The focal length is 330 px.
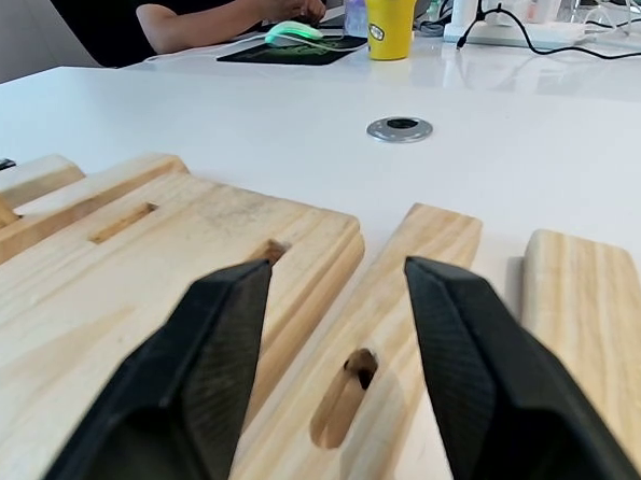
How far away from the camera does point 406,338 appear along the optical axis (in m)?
0.11

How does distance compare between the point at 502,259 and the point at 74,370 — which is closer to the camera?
the point at 74,370

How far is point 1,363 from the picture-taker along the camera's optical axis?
0.11m

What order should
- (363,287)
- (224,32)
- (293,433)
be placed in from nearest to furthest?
(293,433), (363,287), (224,32)

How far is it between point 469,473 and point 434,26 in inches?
34.85

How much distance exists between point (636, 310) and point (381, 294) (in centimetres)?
9.0

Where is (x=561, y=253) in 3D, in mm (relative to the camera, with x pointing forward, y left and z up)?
(138, -103, -6)

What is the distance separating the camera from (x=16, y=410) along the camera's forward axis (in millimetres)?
96

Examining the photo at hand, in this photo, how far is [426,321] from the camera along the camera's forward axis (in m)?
0.08

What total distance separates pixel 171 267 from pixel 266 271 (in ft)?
0.22

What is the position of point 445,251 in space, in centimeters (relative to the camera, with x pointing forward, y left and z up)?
(14.5, -5.6, -0.5)

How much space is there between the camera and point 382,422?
9.1cm

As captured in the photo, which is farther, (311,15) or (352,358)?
(311,15)

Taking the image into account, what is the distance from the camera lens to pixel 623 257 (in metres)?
0.13

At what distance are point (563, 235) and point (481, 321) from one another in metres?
0.12

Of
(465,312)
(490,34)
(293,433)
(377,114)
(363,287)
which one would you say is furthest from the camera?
(490,34)

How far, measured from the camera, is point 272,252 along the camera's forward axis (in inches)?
5.93

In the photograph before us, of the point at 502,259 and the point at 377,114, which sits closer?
the point at 502,259

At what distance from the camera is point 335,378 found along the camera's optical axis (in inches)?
4.03

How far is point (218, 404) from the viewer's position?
2.53 inches

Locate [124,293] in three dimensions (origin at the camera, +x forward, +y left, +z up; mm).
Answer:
(133, 79, -22)

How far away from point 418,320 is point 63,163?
0.30m

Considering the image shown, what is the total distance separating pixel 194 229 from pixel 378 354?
0.11 m
